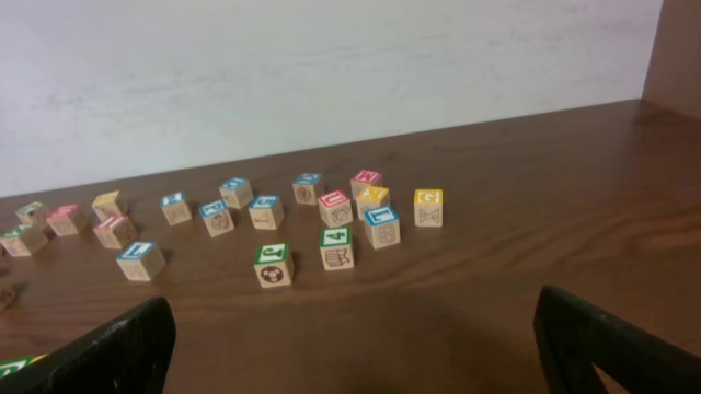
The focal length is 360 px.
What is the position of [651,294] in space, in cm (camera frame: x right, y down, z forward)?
(24.4, 8.0, 28.2)

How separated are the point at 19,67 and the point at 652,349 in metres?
0.741

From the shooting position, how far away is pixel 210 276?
372 millimetres

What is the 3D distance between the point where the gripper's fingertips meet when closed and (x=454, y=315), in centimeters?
22.3

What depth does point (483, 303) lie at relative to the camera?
29.7 centimetres

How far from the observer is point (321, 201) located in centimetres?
41.1

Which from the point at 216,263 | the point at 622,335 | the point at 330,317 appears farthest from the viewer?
the point at 216,263

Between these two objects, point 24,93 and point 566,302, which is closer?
point 566,302

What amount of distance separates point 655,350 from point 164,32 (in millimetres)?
615

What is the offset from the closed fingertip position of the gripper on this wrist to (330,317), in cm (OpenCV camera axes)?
(-1.4, 7.1, 21.1)

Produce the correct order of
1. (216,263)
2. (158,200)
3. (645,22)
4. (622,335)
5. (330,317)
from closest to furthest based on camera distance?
(622,335) → (330,317) → (216,263) → (158,200) → (645,22)

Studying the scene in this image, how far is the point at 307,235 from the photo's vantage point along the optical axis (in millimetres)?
410

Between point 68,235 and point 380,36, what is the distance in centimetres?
53.0

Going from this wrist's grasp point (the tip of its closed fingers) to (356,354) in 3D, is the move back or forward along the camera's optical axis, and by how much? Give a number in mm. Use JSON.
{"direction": "forward", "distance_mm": 177}

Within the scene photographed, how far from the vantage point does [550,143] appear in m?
0.527

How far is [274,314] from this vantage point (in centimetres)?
31.6

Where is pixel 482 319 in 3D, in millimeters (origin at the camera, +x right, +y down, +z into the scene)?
(109, 99, 284)

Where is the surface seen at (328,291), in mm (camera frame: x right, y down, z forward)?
(-18, 90, 332)

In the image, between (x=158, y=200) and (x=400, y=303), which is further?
(x=158, y=200)

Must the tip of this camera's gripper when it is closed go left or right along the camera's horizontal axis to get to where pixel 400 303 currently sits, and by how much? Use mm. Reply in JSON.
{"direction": "right", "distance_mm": 46}

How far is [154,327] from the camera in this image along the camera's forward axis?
84mm

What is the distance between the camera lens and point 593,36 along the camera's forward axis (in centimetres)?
57.8

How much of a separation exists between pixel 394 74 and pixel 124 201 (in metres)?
0.455

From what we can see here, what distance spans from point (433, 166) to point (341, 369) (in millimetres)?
328

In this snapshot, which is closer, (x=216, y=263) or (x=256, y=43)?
(x=216, y=263)

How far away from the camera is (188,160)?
614mm

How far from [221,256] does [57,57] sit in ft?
1.359
